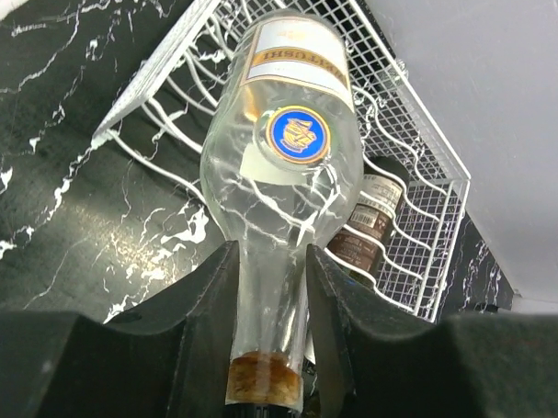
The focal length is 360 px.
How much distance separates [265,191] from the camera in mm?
145

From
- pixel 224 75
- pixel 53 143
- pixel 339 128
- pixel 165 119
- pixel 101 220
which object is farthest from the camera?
pixel 224 75

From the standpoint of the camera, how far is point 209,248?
1.277 ft

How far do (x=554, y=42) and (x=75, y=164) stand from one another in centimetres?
59.4

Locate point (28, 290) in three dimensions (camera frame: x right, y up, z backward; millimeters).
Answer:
(-201, -66, -284)

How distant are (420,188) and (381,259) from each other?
0.435 ft

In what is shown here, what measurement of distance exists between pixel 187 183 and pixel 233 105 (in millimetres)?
219

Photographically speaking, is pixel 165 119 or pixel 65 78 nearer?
pixel 65 78

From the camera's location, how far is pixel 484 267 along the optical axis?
2.790 ft

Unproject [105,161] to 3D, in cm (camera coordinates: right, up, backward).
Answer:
(-15.8, 4.3, -32.4)

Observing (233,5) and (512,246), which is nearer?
(233,5)

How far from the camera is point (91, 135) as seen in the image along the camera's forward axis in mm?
317

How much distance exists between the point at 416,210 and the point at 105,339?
0.477 m

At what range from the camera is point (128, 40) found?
0.339 meters

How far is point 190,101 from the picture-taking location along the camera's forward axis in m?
0.377

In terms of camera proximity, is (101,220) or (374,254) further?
(374,254)

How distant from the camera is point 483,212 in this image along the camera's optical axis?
2.586 feet

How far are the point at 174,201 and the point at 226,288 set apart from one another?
0.945 ft

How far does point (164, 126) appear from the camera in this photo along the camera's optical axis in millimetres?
359

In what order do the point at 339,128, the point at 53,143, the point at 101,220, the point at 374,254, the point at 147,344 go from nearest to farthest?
1. the point at 147,344
2. the point at 339,128
3. the point at 53,143
4. the point at 101,220
5. the point at 374,254

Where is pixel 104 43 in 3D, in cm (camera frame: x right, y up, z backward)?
(-16.0, 15.2, -32.5)

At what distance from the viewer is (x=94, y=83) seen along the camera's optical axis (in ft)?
1.046

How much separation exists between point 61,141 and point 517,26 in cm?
56.3
